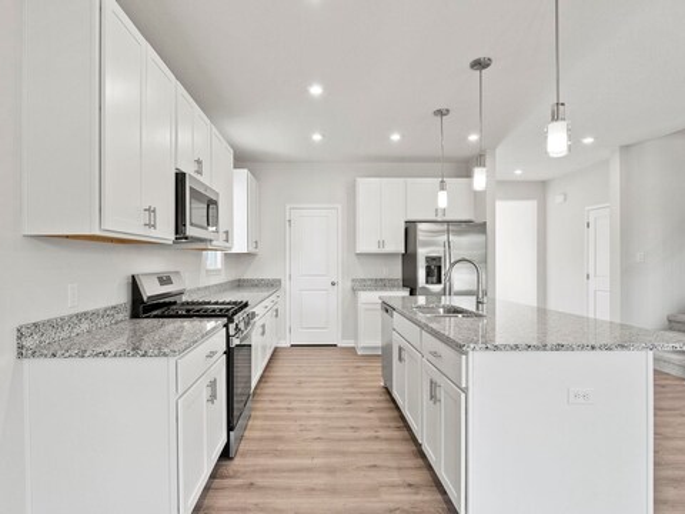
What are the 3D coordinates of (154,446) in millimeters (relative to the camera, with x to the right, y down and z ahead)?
(-770, 772, 1493)

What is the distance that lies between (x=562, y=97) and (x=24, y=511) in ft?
14.9

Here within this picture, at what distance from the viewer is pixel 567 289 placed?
22.3ft

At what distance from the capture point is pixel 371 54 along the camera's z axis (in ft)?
8.63

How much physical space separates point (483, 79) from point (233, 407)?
3028 millimetres

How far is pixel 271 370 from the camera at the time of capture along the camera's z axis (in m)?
4.16

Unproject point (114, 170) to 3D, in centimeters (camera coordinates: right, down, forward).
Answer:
(-99, -37, 158)

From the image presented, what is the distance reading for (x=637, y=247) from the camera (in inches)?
205

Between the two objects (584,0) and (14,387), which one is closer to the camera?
(14,387)

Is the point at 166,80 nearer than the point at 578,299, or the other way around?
the point at 166,80

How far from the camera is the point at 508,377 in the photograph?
5.41 ft

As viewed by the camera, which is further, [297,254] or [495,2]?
[297,254]

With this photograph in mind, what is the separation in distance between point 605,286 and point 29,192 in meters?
7.08

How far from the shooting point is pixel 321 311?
546cm

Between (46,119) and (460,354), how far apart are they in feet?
6.58

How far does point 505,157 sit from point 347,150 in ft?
7.81

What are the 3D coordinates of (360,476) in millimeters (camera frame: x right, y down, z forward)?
(95, 1263, 2184)

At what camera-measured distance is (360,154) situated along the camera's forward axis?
16.8 feet

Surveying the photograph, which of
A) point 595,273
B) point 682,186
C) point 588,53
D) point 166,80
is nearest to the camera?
point 166,80

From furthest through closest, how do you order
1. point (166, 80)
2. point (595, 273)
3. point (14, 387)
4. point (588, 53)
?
point (595, 273) > point (588, 53) > point (166, 80) > point (14, 387)

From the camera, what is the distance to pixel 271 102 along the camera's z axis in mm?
3366

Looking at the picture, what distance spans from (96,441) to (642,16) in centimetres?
362

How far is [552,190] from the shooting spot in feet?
23.3
